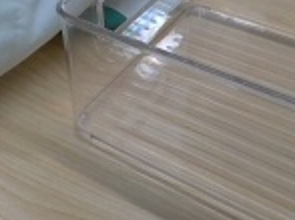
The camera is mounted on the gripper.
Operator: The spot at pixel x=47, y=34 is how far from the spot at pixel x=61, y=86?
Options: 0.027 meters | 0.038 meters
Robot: 0.038 meters
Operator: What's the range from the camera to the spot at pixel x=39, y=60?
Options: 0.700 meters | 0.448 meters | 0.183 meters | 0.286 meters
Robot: 0.286 meters
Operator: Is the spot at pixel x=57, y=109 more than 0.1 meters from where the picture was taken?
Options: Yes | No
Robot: Yes
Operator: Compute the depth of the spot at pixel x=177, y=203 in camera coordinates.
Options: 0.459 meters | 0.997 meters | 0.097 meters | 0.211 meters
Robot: 0.211 meters
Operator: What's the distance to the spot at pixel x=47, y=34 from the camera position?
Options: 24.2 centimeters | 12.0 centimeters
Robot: 24.2 centimeters
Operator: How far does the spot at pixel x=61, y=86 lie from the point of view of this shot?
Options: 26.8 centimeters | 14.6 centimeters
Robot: 26.8 centimeters
